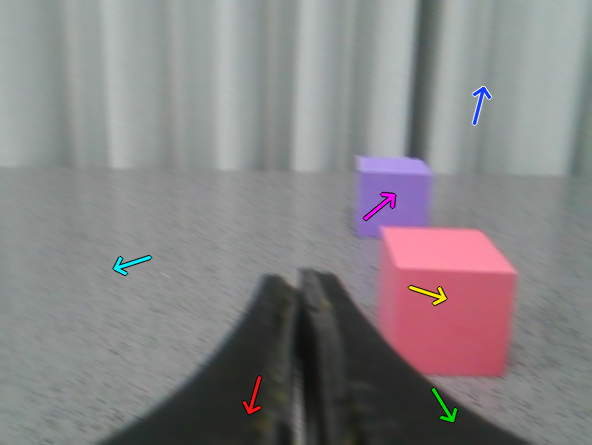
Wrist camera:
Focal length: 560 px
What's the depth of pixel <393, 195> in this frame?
48.2cm
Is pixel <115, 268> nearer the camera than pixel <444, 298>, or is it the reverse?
pixel <444, 298>
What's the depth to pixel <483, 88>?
72.0cm
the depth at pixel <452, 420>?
6.4cm
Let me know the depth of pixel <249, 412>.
6.6cm
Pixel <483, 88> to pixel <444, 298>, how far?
50.6cm
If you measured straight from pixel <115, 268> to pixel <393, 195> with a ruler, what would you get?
23.3cm
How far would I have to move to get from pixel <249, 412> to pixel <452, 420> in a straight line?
2.3cm
